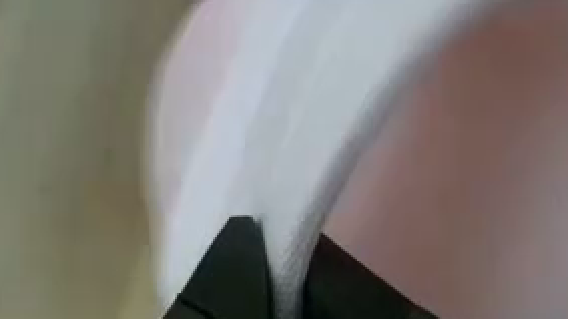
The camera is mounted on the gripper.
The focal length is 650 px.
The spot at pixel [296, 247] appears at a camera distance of 9.0cm.
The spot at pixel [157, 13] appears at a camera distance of 32.8cm.
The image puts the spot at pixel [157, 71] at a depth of 32.1cm.
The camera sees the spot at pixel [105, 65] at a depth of 34.1cm.
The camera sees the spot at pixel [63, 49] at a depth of 36.1cm.
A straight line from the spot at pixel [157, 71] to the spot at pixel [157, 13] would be 3.2cm long.
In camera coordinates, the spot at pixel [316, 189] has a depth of 8.8cm.
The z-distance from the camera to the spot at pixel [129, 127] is 32.4cm.
